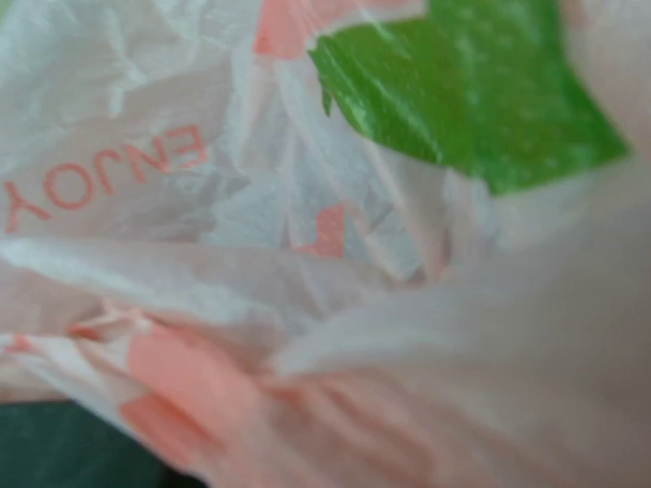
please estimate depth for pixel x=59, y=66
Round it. 27 centimetres
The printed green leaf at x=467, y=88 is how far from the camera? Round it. 19 centimetres
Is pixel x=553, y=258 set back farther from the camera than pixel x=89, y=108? no
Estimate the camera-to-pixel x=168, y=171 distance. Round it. 25 centimetres
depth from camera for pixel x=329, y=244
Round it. 20 centimetres
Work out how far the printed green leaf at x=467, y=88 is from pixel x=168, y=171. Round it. 15 centimetres
